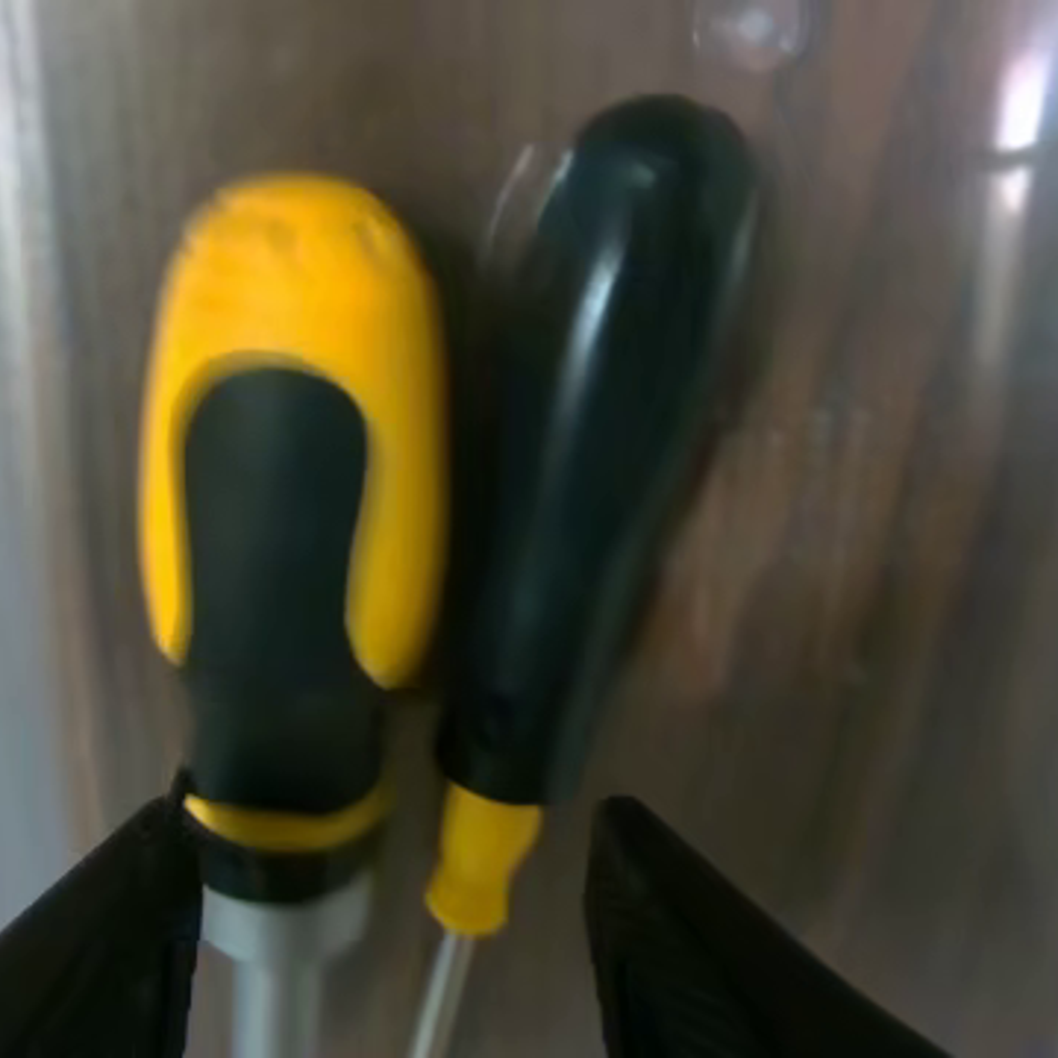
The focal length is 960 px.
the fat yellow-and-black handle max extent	7.3 cm
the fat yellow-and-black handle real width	3.0 cm
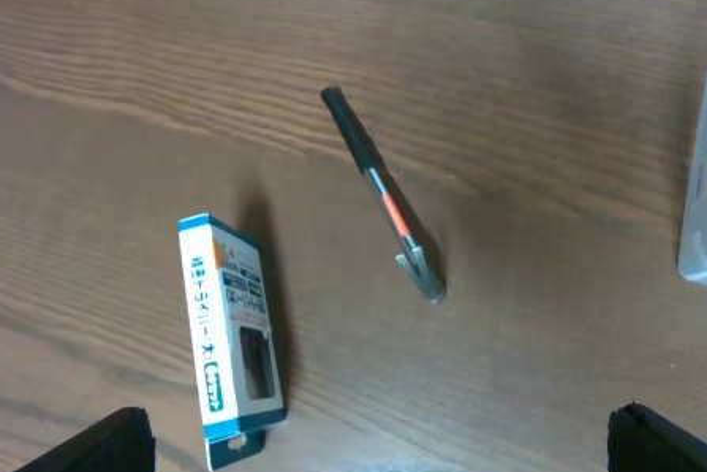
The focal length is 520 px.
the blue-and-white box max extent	15.5 cm
